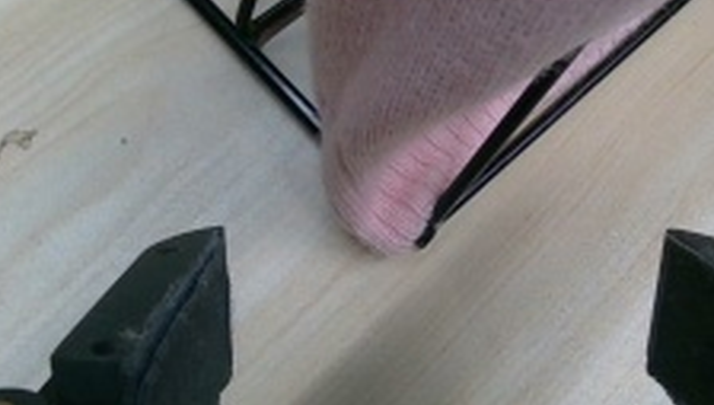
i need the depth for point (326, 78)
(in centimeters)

11.7 centimeters.

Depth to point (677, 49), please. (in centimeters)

17.6 centimeters.

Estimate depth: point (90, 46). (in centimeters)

17.0 centimeters.

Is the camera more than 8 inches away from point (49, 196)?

No.

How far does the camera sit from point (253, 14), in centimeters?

17.5 centimeters.

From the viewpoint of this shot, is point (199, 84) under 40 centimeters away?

Yes.

